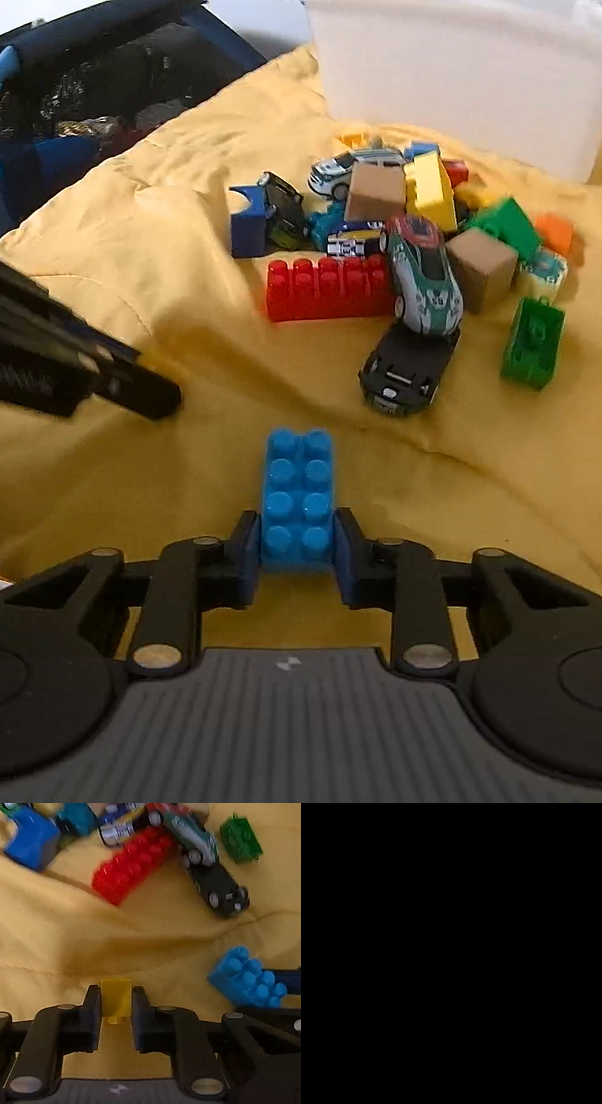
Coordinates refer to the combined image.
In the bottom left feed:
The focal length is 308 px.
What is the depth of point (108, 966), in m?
0.175
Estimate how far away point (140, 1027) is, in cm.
10.4
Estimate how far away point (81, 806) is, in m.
0.212
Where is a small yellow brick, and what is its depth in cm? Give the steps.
Location: (115, 995)
Edge pixels: (115, 978), (115, 1024)
Apparent size = 1024 - 978 = 46 px
Real size ≈ 2.2 cm
Distance from the camera = focal length * real size / apparent size = 308 * 2.2 / 46 = 14.7 cm
